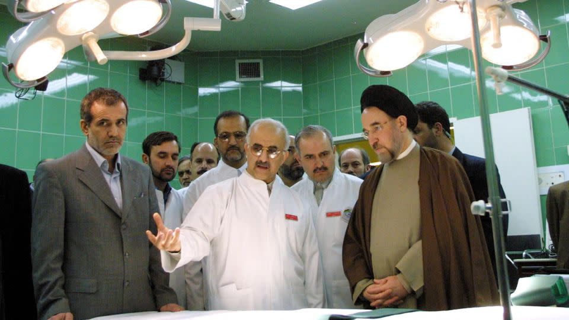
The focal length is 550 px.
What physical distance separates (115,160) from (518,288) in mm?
1776

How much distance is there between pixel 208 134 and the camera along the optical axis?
7594 mm

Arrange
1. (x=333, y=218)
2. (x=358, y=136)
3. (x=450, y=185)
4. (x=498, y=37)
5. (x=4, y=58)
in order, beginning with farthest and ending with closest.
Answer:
(x=358, y=136)
(x=4, y=58)
(x=333, y=218)
(x=450, y=185)
(x=498, y=37)

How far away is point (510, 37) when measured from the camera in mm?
1875

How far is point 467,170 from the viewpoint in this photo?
9.62ft

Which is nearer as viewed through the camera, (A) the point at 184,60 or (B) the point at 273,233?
(B) the point at 273,233

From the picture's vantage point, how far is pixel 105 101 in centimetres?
250

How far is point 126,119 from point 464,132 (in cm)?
452

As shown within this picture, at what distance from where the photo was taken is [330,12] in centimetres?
660

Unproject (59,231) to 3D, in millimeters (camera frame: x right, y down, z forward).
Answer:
(-917, 291, 2248)

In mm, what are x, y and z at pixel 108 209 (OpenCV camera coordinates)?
(-762, 215, 2393)

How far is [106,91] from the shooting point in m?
2.56

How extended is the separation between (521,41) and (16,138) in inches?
215

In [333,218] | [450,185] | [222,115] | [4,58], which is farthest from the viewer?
[4,58]

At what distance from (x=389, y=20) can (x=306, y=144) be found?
1403mm

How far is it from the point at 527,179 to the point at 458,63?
5.20 feet

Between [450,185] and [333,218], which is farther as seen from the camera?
[333,218]

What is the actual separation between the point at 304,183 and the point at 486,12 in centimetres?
189

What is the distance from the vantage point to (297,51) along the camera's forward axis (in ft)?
26.0

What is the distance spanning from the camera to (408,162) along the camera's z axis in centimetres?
268

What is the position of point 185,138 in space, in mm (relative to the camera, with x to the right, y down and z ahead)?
(-1332, -284, 7445)

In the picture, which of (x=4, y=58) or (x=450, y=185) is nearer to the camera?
(x=450, y=185)

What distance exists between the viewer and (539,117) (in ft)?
19.2
